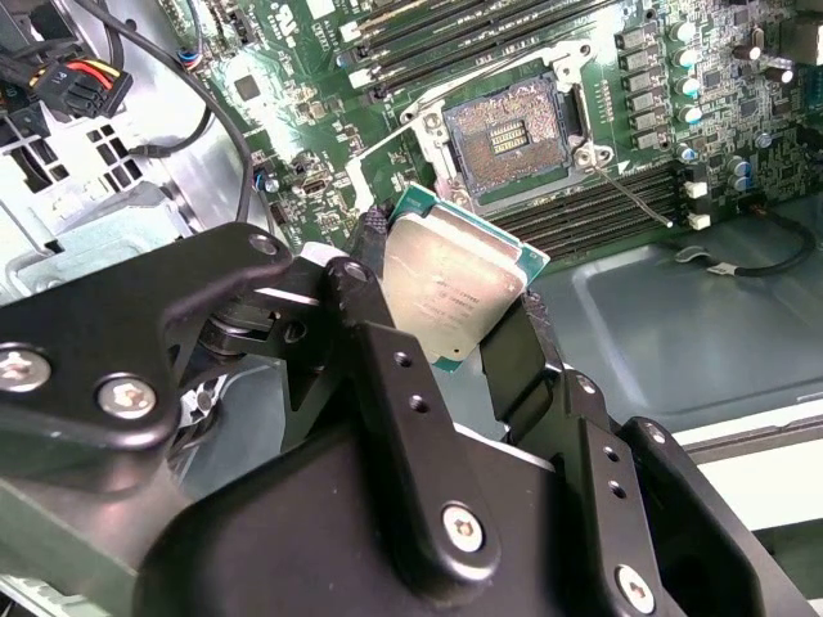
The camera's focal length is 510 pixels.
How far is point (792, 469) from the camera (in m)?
0.19
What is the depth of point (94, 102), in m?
0.19
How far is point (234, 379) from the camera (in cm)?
35.9
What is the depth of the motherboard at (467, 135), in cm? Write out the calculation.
True span ≈ 30.0 cm
Edge pixels: (246, 135), (808, 135)
Apparent span = 808 − 246 = 562 px
Distance from the camera = focal length × true span / apparent span = 510 × 30.0 / 562 = 27.2 cm
